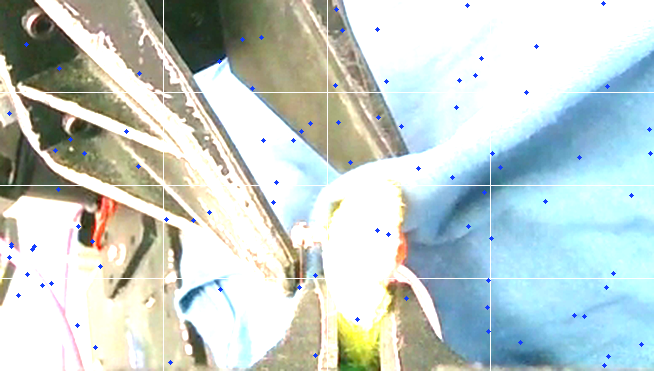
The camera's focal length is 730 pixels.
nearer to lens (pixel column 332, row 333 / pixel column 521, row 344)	Pixel column 332, row 333.
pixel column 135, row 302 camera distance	493 millimetres.
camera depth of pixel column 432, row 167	165 millimetres.
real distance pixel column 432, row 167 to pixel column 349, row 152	22 millimetres.
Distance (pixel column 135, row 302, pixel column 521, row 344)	335 millimetres.
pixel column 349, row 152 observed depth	177 millimetres.
